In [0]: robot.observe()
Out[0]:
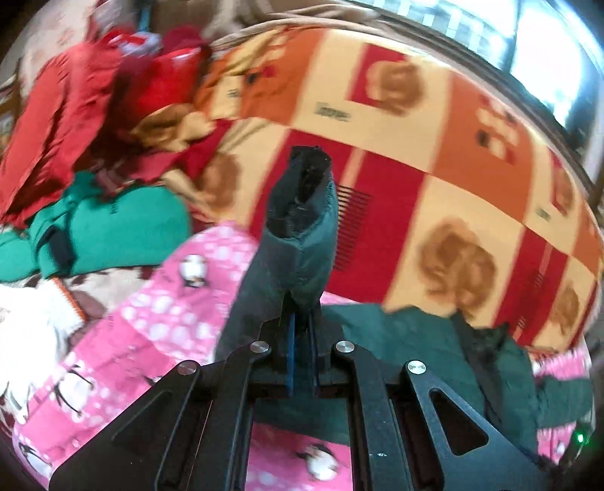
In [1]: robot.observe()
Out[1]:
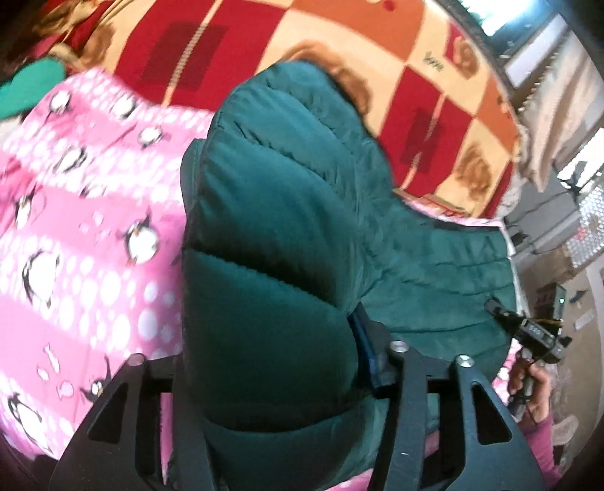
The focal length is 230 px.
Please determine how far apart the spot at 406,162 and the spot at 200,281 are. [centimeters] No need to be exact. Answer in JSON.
{"answer_cm": 51}
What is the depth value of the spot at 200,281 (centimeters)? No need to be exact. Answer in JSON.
{"answer_cm": 7}
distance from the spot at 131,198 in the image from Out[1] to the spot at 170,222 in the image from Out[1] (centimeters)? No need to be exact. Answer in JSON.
{"answer_cm": 6}
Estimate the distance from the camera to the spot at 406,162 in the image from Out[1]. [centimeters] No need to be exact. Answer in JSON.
{"answer_cm": 45}
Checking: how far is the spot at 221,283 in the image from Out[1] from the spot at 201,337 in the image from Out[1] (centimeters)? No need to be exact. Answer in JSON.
{"answer_cm": 2}
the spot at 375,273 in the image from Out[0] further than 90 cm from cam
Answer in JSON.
{"answer": false}
